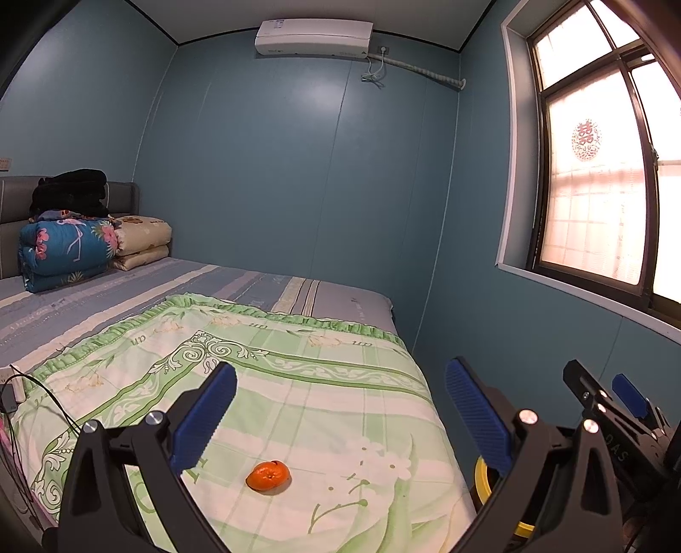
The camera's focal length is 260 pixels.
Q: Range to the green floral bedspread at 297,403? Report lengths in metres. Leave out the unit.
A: 0.52
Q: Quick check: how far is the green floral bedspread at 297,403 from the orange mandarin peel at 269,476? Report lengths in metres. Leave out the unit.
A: 0.23
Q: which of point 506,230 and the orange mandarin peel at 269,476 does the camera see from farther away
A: point 506,230
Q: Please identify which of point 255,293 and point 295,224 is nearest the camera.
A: point 255,293
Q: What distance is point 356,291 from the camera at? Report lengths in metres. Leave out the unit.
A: 1.73
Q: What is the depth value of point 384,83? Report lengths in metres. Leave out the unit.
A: 1.49
